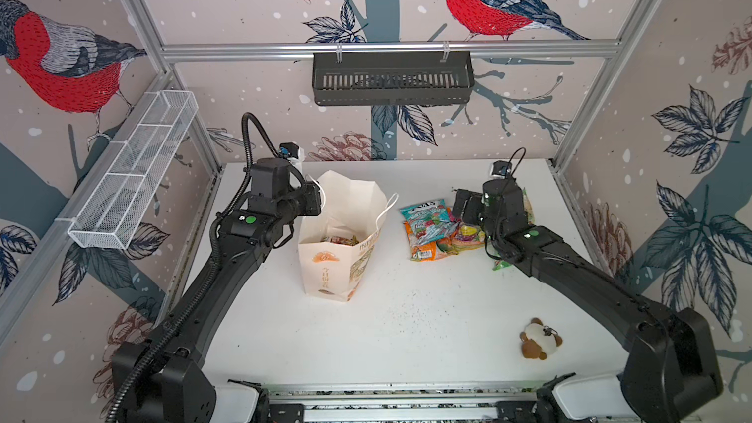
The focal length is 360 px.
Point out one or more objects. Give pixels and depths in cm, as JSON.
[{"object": "aluminium horizontal frame bar", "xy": [428, 46], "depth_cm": 94.4}, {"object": "black hanging metal shelf", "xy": [345, 78], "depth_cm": 95.8}]
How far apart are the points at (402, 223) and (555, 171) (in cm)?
60.6
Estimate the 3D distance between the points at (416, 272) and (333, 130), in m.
0.53
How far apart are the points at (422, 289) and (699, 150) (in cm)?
65.6
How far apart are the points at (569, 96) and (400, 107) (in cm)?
49.9
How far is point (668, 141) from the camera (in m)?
0.79
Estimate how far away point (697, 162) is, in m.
0.72
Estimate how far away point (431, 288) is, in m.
0.94
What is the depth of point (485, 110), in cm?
112.1
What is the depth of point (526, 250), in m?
0.59
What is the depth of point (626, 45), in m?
0.92
